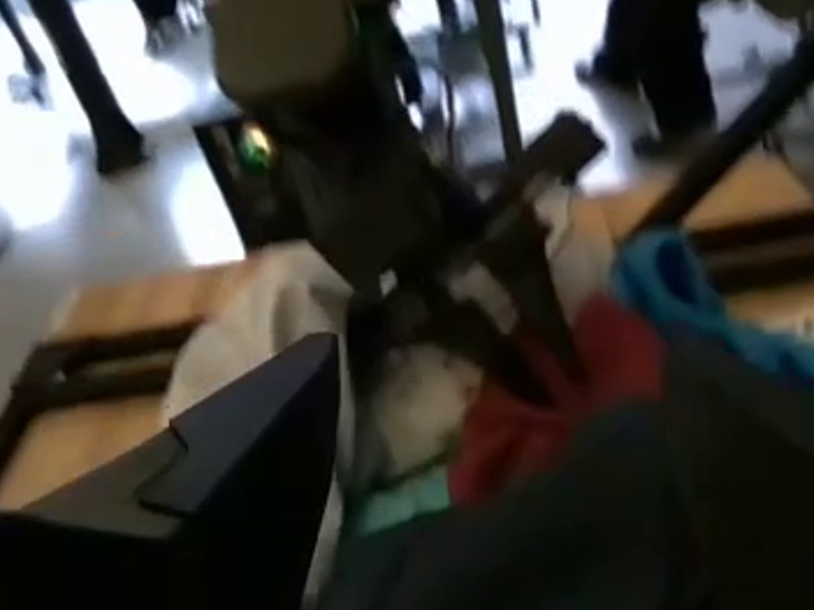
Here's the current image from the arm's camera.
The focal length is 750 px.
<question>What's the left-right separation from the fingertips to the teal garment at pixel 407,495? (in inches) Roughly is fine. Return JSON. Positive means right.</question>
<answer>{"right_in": -1}</answer>
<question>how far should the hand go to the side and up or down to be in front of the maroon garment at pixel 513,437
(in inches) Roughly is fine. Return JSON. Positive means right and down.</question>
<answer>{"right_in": 1, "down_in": 6}</answer>
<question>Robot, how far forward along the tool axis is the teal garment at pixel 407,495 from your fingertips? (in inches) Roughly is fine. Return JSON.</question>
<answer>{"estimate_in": 9}</answer>
